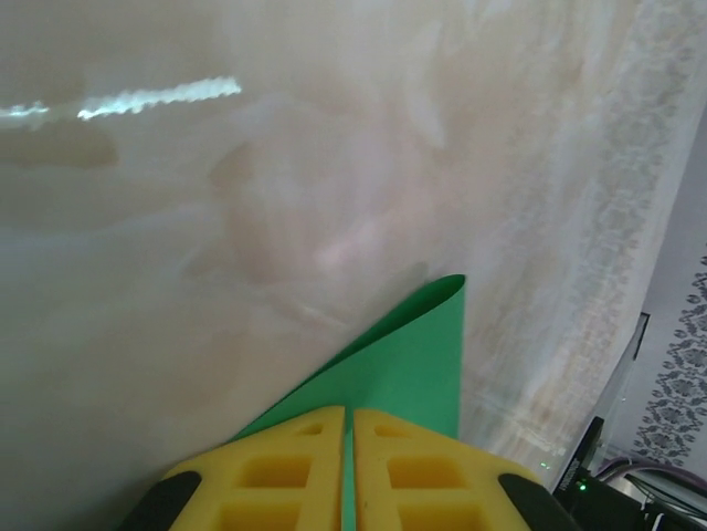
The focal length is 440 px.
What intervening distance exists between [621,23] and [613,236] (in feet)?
0.477

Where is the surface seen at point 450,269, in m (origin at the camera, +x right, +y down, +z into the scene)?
(0.028, 0.000, 0.116)

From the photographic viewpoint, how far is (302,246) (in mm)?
73

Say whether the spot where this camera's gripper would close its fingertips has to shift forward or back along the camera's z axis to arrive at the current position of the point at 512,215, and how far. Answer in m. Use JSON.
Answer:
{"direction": "forward", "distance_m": 0.043}

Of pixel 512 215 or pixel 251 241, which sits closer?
pixel 251 241

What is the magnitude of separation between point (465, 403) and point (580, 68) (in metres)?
0.121

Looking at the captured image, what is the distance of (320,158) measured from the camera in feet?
0.229

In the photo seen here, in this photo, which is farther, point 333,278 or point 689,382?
point 689,382

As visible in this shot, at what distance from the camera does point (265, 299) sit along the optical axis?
0.230 feet

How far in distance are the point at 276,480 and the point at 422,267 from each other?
56 mm

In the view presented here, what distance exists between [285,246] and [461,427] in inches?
4.80

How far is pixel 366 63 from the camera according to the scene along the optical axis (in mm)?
71

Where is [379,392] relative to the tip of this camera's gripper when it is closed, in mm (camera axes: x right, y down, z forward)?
(7, -5, 10)

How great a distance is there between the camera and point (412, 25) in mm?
76

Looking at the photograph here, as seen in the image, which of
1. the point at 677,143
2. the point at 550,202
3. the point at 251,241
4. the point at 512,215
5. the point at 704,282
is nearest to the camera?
the point at 251,241

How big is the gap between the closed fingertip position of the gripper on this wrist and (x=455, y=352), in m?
0.047

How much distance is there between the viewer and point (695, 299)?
0.577 metres

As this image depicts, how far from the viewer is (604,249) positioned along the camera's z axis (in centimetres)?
26.1

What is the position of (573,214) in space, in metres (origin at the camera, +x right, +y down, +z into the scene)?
(0.099, -0.024, 0.188)

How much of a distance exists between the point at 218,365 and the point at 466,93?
7.7cm

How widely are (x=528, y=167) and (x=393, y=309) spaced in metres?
0.070

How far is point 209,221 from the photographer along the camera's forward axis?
0.058 m

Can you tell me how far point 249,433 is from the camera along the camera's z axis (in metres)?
0.077

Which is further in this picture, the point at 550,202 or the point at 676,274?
the point at 676,274

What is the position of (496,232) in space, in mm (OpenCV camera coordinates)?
(45, -11, 131)

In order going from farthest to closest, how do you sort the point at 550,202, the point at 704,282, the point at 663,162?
1. the point at 704,282
2. the point at 663,162
3. the point at 550,202

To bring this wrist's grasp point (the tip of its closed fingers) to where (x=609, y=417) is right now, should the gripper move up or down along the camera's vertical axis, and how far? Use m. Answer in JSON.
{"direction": "down", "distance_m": 0.163}
